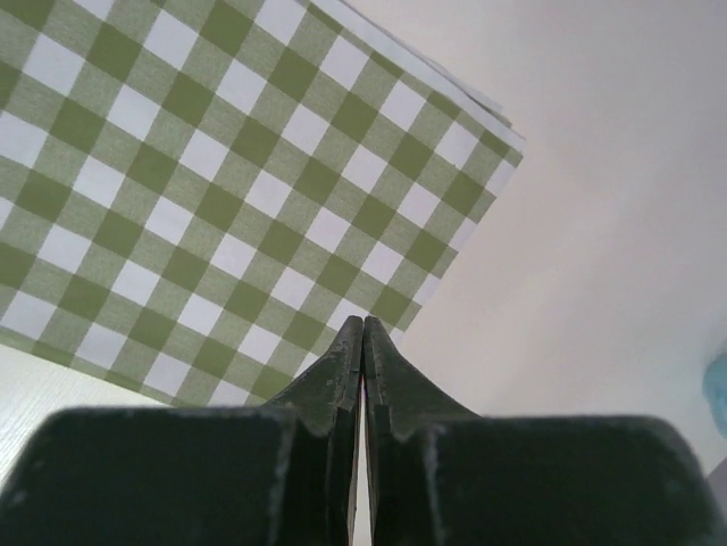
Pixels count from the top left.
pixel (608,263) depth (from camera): 37.1 cm
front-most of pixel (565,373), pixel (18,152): Pixel (18,152)
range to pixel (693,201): 37.1 cm
